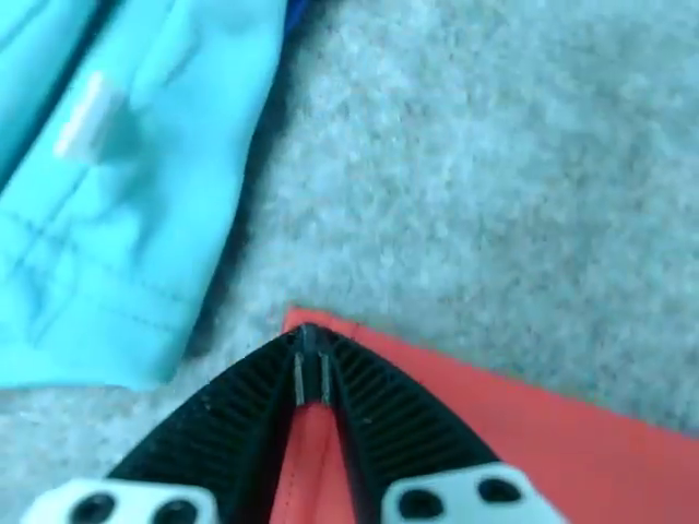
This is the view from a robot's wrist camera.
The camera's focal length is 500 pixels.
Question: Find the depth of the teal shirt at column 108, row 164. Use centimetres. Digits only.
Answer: 10.8

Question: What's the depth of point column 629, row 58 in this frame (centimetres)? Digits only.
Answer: 11.9

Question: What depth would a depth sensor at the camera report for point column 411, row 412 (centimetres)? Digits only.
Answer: 9.4

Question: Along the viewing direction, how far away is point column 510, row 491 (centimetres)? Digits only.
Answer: 7.7

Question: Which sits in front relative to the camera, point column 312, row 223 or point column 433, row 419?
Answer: point column 433, row 419

